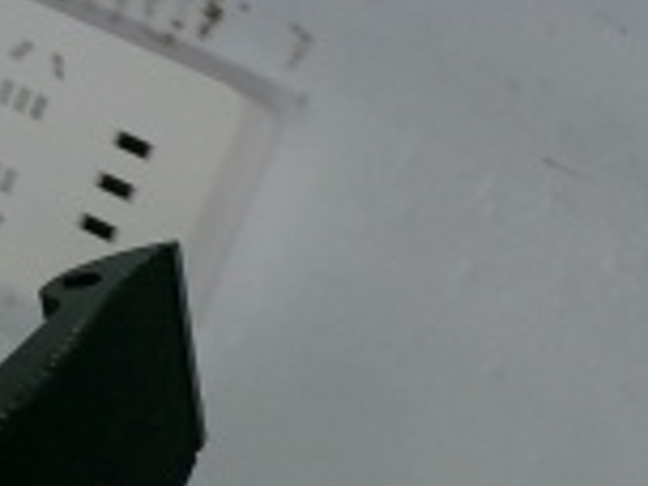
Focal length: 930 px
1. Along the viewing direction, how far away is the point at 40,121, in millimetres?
316
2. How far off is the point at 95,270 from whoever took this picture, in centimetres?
9.8
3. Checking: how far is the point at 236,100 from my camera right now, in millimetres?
298
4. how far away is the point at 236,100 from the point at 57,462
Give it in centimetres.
22.6
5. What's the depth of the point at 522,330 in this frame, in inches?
11.5
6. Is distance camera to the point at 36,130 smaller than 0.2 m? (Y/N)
N
